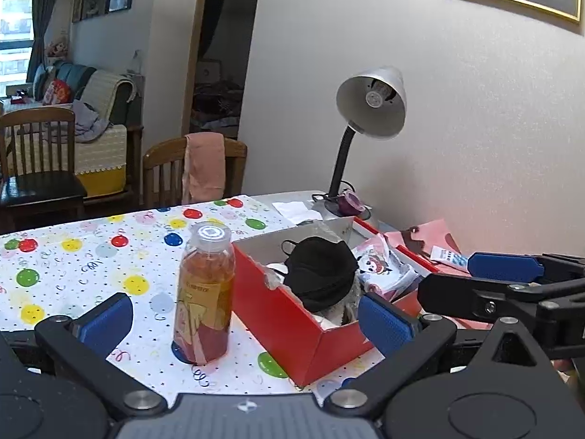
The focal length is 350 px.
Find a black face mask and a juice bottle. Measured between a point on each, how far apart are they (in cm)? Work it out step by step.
Black face mask: at (321, 266), depth ≈ 47.2 cm
Juice bottle: at (206, 268), depth ≈ 35.9 cm
Offset in the image plane ≈ 14.5 cm
Depth offset = 47.2 - 35.9 = 11.3 cm
Total distance = sqrt(offset in the image plane^2 + depth offset^2) = sqrt(14.5^2 + 11.3^2) = 18.4 cm
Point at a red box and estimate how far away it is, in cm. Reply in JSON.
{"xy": [308, 353], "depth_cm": 37.4}
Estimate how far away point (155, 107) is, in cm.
210.7
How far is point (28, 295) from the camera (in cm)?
45.7
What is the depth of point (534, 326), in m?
0.090
